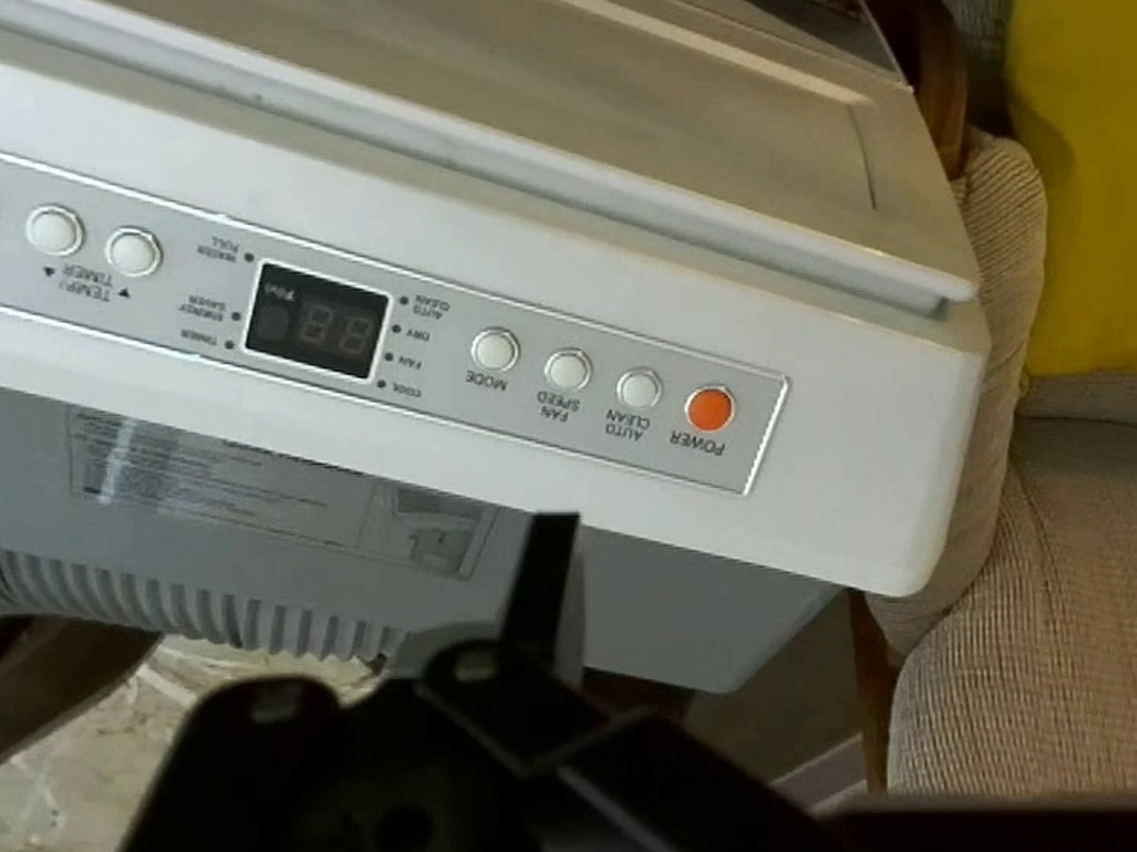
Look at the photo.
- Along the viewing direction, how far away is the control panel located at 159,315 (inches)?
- 14.1 inches
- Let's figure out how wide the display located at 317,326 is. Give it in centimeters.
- 4.0 centimeters
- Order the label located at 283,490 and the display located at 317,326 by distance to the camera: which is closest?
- the display
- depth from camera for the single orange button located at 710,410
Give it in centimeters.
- 39.8 centimeters
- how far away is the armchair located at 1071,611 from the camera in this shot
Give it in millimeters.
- 795 millimeters
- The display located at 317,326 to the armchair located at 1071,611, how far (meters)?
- 0.608 meters
